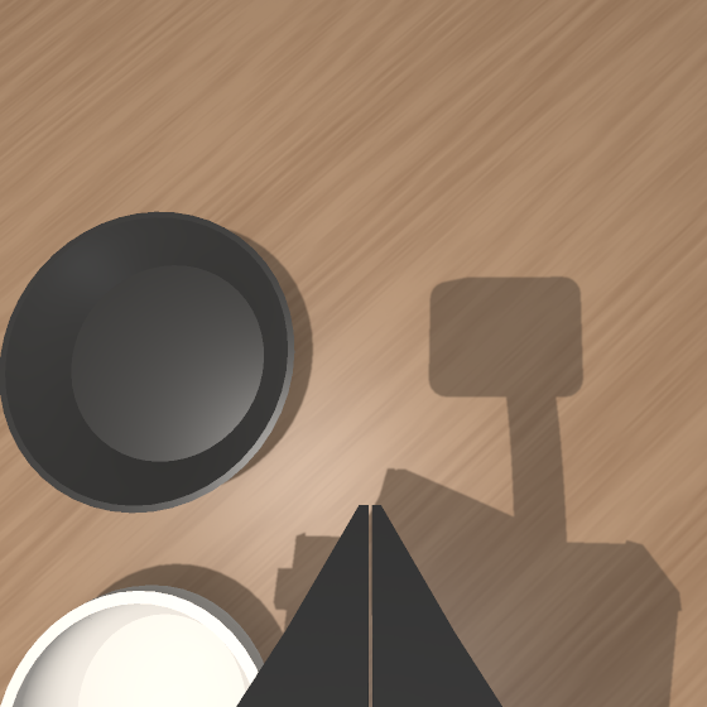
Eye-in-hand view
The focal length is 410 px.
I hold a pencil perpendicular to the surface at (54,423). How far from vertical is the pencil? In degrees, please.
50

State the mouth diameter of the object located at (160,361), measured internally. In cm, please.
10.8

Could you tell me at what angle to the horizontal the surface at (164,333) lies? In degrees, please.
0

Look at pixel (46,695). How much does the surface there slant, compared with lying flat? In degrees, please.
54

